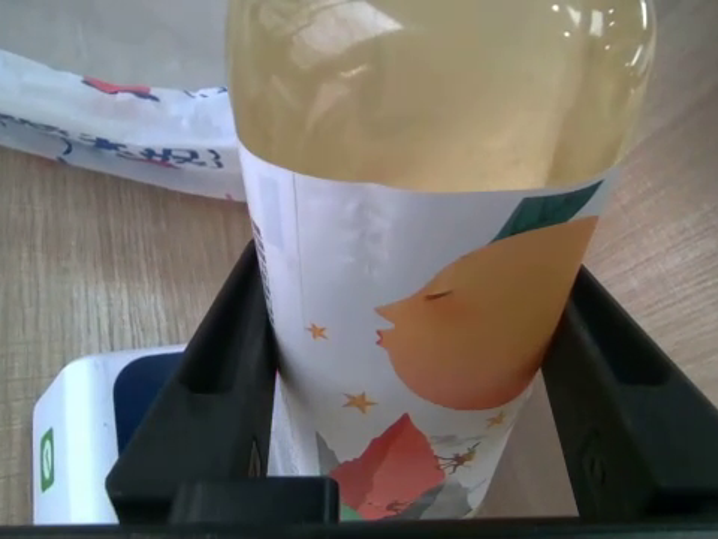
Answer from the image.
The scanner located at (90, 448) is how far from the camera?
Close to 139 mm.
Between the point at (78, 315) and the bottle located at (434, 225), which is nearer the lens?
Going with the bottle located at (434, 225).
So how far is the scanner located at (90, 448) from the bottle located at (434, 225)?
About 127 mm.
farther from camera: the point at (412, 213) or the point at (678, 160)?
The point at (678, 160) is further.
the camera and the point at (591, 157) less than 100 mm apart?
Yes
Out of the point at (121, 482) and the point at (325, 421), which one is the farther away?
The more distant is the point at (325, 421).
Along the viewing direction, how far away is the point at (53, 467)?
Approximately 151 mm.
